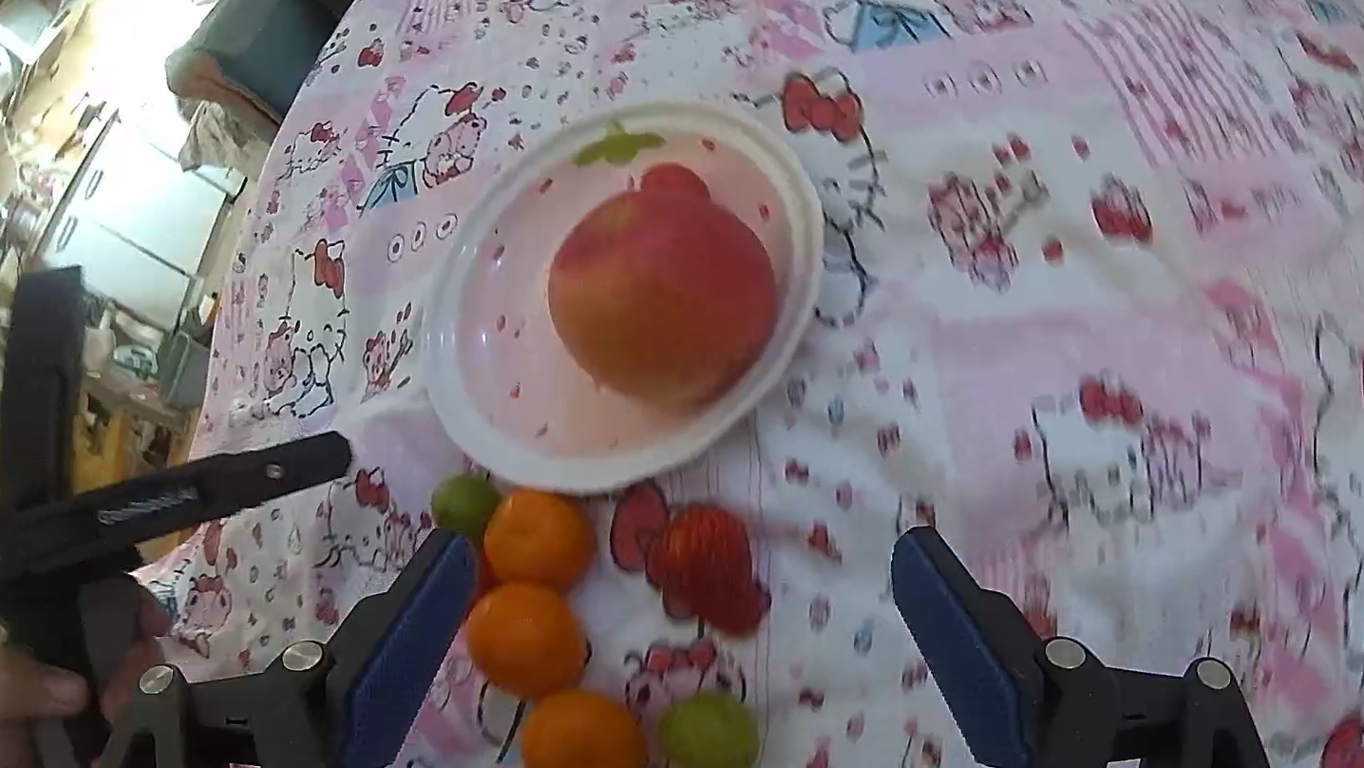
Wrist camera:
(1) The big red-yellow apple: how wide, in centimeters? Return JSON.
Solution: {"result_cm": 8}
(2) Which one is farther, camera-wise: the big red-yellow apple or the white-rimmed pink strawberry bowl? Return JSON.
Solution: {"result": "white-rimmed pink strawberry bowl"}
(3) What depth does the camera see the pink cartoon-print bedsheet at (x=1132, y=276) at, in centimeters? Return JSON.
Solution: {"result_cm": 17}
